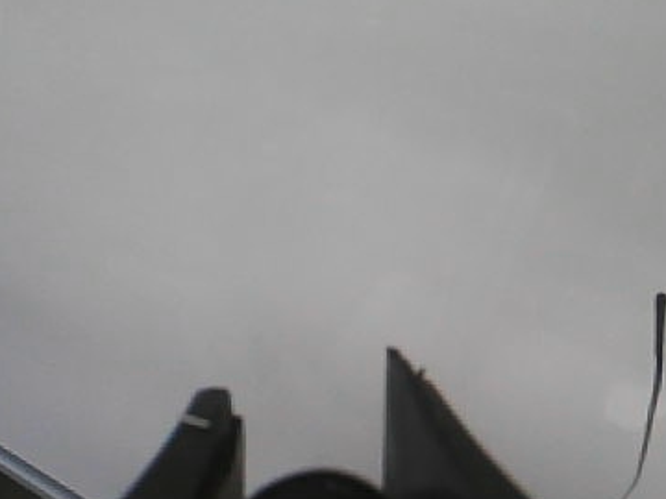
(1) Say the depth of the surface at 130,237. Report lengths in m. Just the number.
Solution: 0.395
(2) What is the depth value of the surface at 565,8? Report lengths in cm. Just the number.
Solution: 26.2
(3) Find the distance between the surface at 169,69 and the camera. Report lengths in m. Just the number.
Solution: 0.348
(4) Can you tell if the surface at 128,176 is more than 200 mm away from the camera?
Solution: yes
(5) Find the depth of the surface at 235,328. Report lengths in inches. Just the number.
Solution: 15.1
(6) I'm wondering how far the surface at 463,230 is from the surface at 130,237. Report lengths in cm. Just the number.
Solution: 15.9
